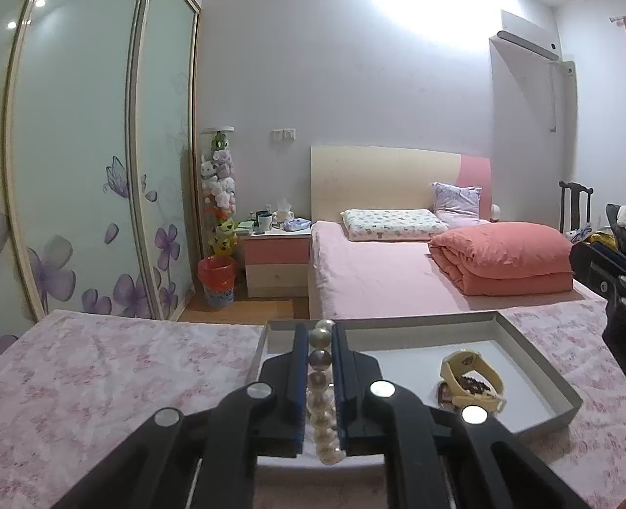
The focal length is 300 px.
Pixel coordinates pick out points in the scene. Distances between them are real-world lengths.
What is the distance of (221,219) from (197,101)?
938mm

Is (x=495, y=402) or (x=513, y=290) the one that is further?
(x=513, y=290)

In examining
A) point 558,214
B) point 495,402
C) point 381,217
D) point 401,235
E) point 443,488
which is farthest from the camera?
point 558,214

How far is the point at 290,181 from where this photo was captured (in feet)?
7.05

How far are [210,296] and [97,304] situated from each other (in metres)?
0.94

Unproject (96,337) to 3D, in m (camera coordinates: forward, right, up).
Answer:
(0.351, -0.326, -0.122)

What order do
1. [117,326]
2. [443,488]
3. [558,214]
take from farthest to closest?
[558,214], [117,326], [443,488]

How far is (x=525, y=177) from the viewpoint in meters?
2.17

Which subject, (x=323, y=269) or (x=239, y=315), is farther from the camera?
(x=239, y=315)

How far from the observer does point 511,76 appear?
1.90 meters

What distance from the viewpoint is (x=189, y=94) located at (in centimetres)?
184.4

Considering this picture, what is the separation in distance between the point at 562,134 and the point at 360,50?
218.2 centimetres

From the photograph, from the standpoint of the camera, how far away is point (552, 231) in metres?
1.13

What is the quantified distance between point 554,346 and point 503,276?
846mm

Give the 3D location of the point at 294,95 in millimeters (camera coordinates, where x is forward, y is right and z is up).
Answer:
(1960, -141, 1155)

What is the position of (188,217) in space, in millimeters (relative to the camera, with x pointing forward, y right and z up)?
(2045, -904, 268)

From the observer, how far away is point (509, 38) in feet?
5.50

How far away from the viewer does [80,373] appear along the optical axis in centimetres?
27.2

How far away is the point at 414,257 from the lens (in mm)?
1539

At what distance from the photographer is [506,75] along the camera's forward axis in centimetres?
189.8

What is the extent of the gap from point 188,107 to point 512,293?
7.553 feet

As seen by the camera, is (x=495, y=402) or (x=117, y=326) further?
(x=117, y=326)

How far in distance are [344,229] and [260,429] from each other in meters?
1.96
